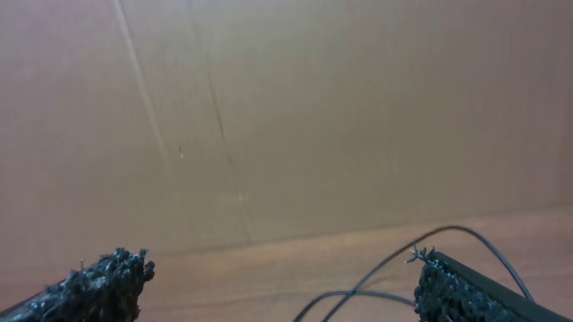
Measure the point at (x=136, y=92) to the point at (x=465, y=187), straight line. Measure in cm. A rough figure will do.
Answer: ~67 cm
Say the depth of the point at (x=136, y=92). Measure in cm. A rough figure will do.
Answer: ~57 cm
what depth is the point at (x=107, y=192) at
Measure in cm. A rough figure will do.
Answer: ~64 cm
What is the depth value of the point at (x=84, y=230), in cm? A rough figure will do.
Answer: ~67 cm
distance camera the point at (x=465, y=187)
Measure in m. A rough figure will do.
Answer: ~0.56 m
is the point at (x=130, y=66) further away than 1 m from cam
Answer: no
